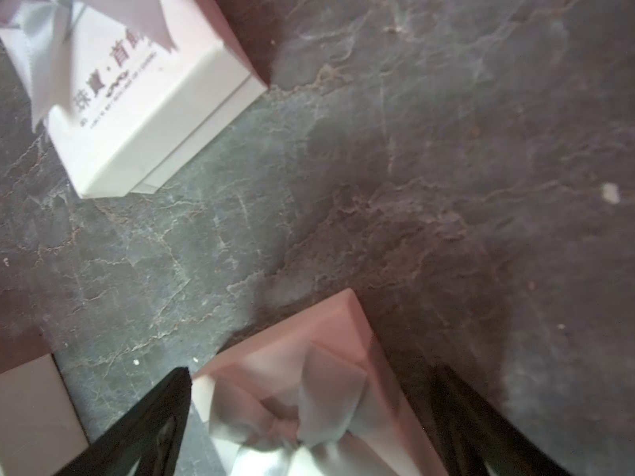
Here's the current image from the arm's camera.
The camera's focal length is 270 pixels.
the spot at pixel (94, 422) depth (millimetres) = 150
camera depth of the bowed lid located at (279, 361) (millimetres) = 92
the spot at pixel (36, 196) distance from viewpoint (millimetres) = 148
the spot at pixel (460, 375) depth value (millimetres) = 98
distance camera to the spot at pixel (46, 393) (millimetres) = 148
estimated depth of the spot at pixel (232, 383) (millimetres) = 95
depth at the spot at pixel (303, 179) (millimetres) = 106
